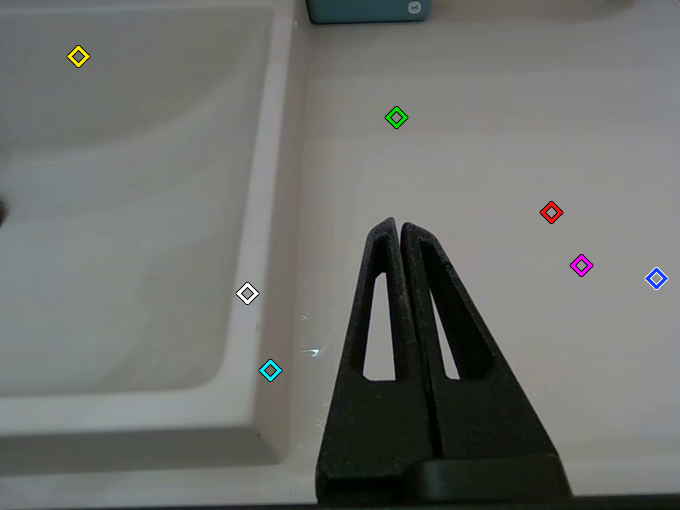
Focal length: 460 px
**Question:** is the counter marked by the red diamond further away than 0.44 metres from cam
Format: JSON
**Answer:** {"estimate": false}

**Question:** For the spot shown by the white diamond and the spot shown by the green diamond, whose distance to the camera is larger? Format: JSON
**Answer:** {"estimate": "spot shown by the green diamond"}

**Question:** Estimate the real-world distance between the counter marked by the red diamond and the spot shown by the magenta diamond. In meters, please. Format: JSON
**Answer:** {"estimate_m": 0.044}

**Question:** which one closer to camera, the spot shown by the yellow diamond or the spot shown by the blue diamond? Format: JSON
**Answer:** {"estimate": "spot shown by the blue diamond"}

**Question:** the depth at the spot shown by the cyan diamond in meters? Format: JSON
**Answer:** {"estimate_m": 0.215}

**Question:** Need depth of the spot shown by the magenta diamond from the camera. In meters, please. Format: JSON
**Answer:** {"estimate_m": 0.281}

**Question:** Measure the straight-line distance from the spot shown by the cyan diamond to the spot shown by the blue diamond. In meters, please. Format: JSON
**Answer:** {"estimate_m": 0.242}

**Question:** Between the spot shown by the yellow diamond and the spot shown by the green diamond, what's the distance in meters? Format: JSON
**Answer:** {"estimate_m": 0.268}

